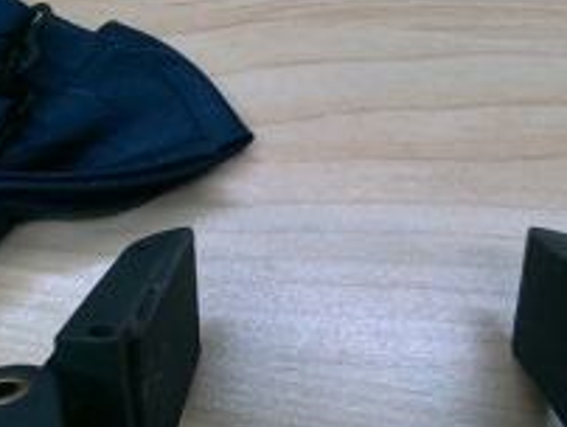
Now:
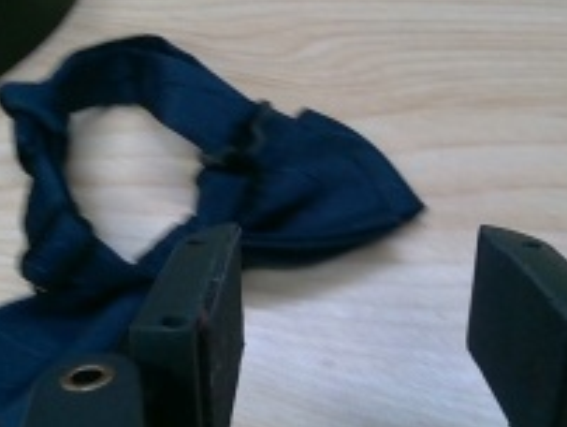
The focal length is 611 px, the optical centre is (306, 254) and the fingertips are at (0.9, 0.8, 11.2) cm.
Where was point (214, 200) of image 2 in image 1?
out of view
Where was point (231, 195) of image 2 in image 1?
out of view
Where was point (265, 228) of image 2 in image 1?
[42, 167]
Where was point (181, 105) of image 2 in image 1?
out of view
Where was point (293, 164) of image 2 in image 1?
[81, 85]
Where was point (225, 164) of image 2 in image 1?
out of view
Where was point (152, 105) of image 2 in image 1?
out of view
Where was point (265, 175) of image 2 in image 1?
[39, 98]
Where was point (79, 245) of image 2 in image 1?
out of view
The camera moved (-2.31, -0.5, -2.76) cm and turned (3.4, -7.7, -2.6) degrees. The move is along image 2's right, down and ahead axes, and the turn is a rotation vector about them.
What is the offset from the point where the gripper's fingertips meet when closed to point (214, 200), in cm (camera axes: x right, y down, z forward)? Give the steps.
Match in image 1: out of view, so can't triangulate
Estimated depth ≈ 14.4 cm
Right of the camera = (x − centre x) × depth / focal length = (214 − 306) × 14.4 / 611 = -2.2 cm
Down from the camera = (y − centre y) × depth / focal length = (200 − 254) × 14.4 / 611 = -1.3 cm
From the fingertips = (right, down, depth) − fingertips = (-2.2, -1.3, 14.4) − (0.9, 0.8, 11.2) = (-3.1, -2.1, 3.2) cm
Between the fingers? no
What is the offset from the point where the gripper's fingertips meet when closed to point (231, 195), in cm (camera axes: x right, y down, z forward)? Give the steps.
Match in image 1: out of view, so can't triangulate
Estimated depth ≈ 14.2 cm
Right of the camera = (x − centre x) × depth / focal length = (231 − 306) × 14.2 / 611 = -1.7 cm
Down from the camera = (y − centre y) × depth / focal length = (195 − 254) × 14.2 / 611 = -1.4 cm
From the fingertips = (right, down, depth) − fingertips = (-1.7, -1.4, 14.2) − (0.9, 0.8, 11.2) = (-2.6, -2.2, 3.0) cm
Between the fingers? no
